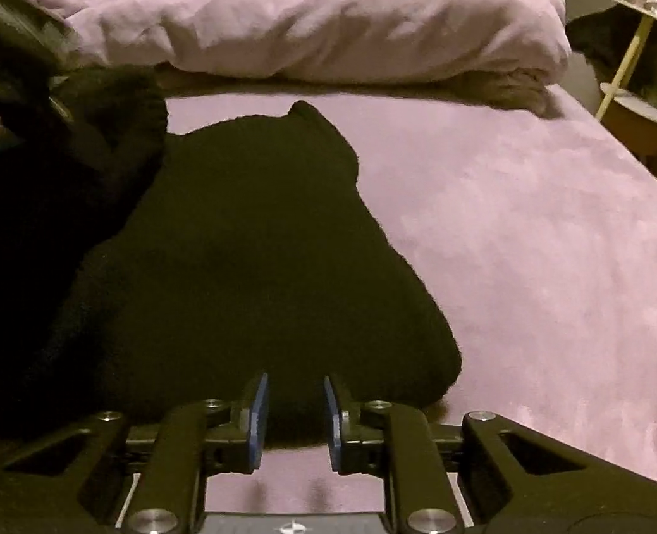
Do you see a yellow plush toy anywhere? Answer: Nope.
At which pixel can you see the purple bed sheet, and how far away, in millimeters? Write 'NOT_FOUND' for anything that's not in the picture. Answer: (570, 256), 331 mm
Depth of the surface at (539, 147) from the viewer in millimeters? Reply in plain English. Answer: That's 479 mm.
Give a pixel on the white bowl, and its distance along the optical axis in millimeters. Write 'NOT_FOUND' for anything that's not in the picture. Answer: NOT_FOUND
